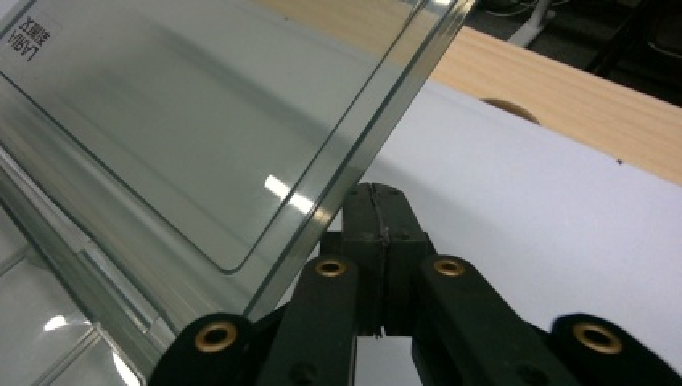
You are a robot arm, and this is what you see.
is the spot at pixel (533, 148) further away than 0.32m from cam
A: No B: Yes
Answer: A
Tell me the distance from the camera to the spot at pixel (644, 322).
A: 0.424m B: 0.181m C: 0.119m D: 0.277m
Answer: C
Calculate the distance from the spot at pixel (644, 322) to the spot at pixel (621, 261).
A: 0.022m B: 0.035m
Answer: A
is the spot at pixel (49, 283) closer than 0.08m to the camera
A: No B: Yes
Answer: A
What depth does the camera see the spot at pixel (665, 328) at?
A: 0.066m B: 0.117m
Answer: B
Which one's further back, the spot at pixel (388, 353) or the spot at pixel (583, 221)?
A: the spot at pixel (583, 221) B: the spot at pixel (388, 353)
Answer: A
